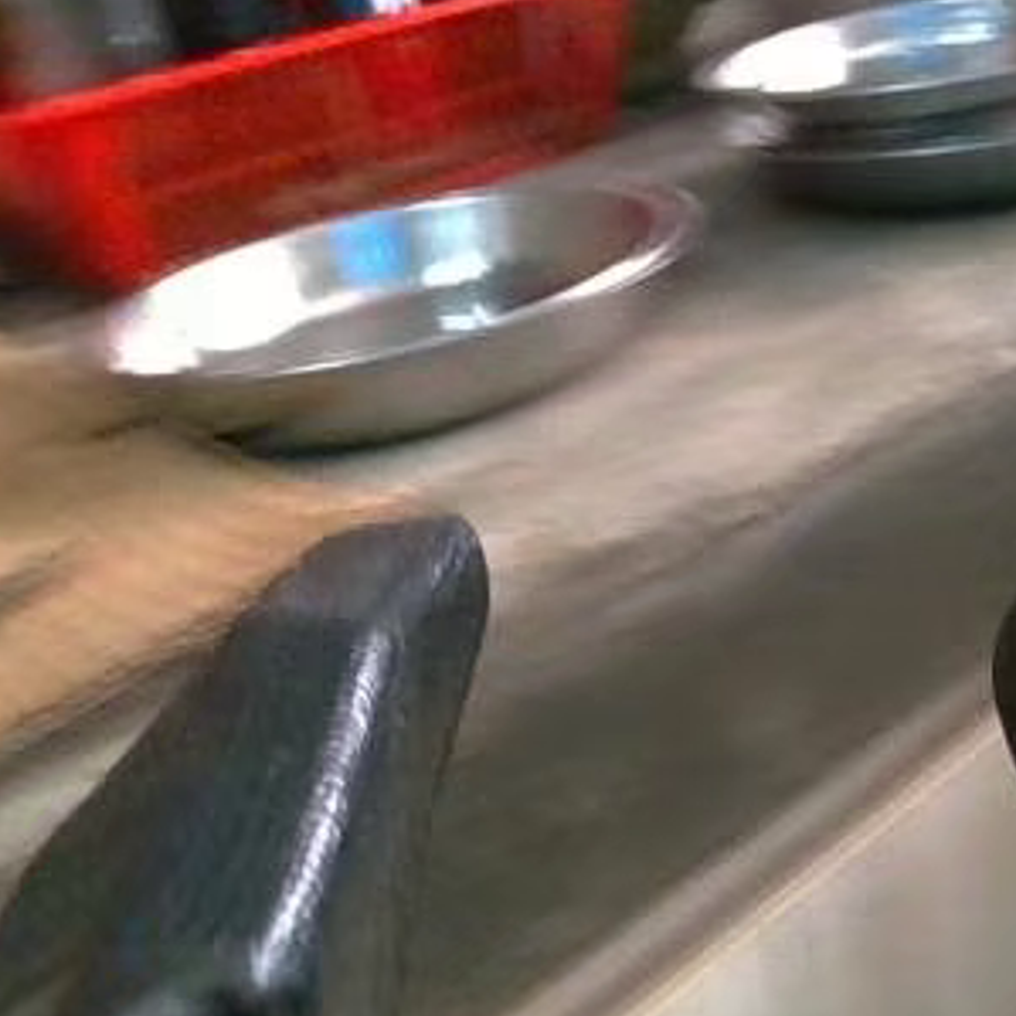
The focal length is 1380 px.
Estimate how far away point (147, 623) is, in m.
0.26
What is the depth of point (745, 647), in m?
0.28
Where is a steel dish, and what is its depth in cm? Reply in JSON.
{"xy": [375, 304], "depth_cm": 44.2}
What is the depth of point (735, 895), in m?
0.30
